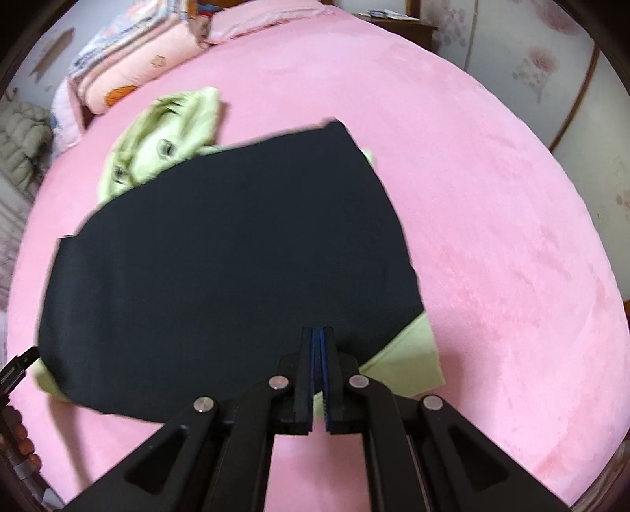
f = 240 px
depth gap the point at (183, 227) vs the point at (465, 251) (centimeters): 3.1
3D distance between the point at (385, 213) and the point at (183, 227) (centimeters): 19.1
camera depth of the point at (497, 386) (centimeters): 13.0
